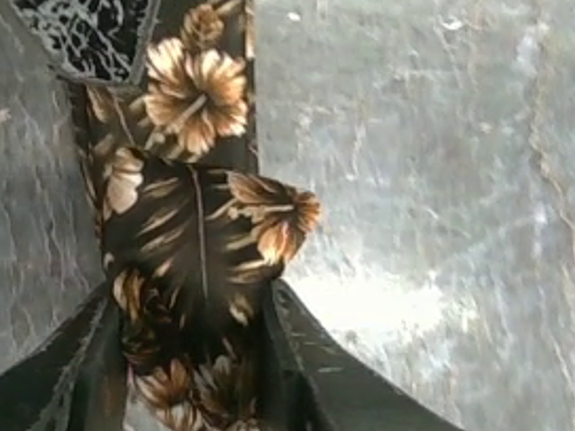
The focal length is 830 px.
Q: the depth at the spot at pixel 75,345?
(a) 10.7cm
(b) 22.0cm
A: (a)
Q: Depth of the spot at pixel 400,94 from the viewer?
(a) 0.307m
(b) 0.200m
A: (b)
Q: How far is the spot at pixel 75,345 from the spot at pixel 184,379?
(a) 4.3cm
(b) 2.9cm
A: (a)
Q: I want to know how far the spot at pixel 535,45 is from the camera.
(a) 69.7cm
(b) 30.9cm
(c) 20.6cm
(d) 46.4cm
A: (c)
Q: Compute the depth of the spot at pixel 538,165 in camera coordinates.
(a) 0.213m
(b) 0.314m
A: (a)
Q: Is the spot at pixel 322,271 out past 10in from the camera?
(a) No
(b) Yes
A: (a)
